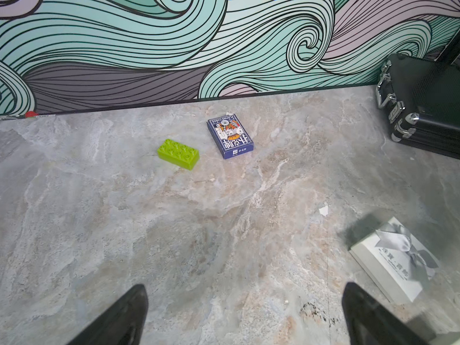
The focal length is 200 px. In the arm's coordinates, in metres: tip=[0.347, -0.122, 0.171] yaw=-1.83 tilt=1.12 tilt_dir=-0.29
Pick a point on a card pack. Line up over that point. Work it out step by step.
Card pack: pixel (230, 137)
Where the gripper would land: (234, 318)
Offset right in the picture ~ -0.018 m
Offset up in the picture ~ 0.262 m
Picture right, in the arm's axes = (cos(yaw), sin(yaw)) = (cos(-1.83), sin(-1.83)) = (-0.256, -0.967)
Picture up, in the arm's axes = (-sin(yaw), cos(yaw)) = (0.967, -0.256)
Move = offset right * picture right + offset up * picture up = -0.018 * (-0.256, -0.967) + 0.262 * (0.967, -0.256) = (0.258, -0.050) m
Target = tip + move = (0.347, -0.122) + (0.258, -0.050) = (0.605, -0.172) m
Length of the move = sqrt(0.258**2 + (-0.050)**2) = 0.263 m
Lined up to begin with (within 0.02 m)? 0.263 >= 0.02, so no
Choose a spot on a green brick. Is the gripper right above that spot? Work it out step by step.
Green brick: pixel (178, 153)
Where the gripper would land: (234, 318)
Offset right in the picture ~ -0.103 m
Offset up in the picture ~ 0.218 m
Picture right, in the arm's axes = (cos(yaw), sin(yaw)) = (cos(-1.83), sin(-1.83)) = (-0.256, -0.967)
Picture up, in the arm's axes = (-sin(yaw), cos(yaw)) = (0.967, -0.256)
Move = offset right * picture right + offset up * picture up = -0.103 * (-0.256, -0.967) + 0.218 * (0.967, -0.256) = (0.237, 0.044) m
Target = tip + move = (0.347, -0.122) + (0.237, 0.044) = (0.584, -0.078) m
Length of the move = sqrt(0.237**2 + 0.044**2) = 0.241 m
Lined up (within 0.02 m)? 0.241 >= 0.02, so no
